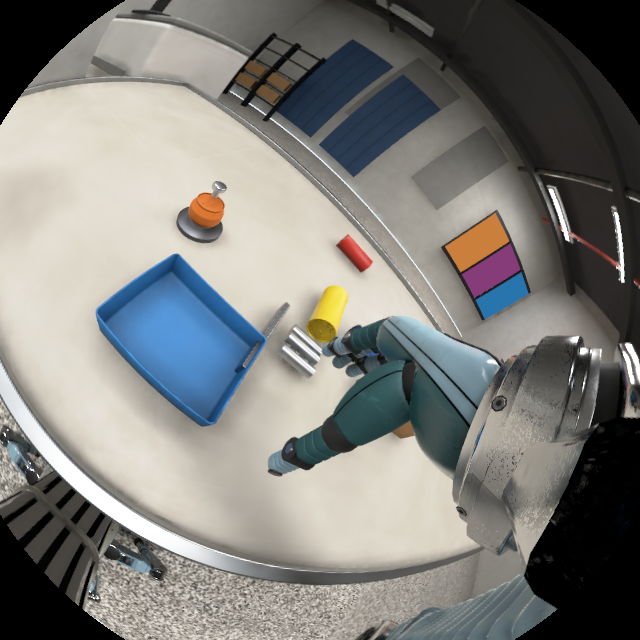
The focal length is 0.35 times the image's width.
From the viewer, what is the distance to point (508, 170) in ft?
12.28

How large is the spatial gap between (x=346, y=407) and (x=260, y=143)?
1.18 m

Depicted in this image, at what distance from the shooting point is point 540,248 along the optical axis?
4.54 metres

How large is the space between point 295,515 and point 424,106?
7.19 meters

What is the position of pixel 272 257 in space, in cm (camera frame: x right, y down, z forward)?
(-10.8, -14.2, 49.1)

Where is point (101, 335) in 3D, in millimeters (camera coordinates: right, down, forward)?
(-273, 19, 187)

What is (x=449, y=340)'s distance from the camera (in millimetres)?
76

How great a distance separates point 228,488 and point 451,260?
7.29 metres

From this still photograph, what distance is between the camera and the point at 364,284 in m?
0.77

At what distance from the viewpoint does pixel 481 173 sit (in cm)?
413.6

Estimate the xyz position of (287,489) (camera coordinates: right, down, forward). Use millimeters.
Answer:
(-48, 250, 265)

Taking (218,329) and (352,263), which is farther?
(352,263)

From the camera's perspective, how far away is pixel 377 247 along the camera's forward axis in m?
1.06

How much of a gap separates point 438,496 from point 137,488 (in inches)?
31.34

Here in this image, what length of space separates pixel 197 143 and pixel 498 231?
7.34 m

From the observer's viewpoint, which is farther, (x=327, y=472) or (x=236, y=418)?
(x=327, y=472)

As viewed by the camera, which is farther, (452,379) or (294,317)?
(294,317)

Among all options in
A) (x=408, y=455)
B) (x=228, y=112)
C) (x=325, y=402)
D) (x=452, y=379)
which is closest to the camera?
(x=452, y=379)

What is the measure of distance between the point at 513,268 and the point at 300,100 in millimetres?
8142

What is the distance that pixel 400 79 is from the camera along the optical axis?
3150 mm

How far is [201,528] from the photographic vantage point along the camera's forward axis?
6.31 inches

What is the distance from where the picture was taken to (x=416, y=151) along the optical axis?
4.50 m

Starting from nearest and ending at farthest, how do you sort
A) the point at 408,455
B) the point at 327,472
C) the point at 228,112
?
the point at 327,472 → the point at 408,455 → the point at 228,112
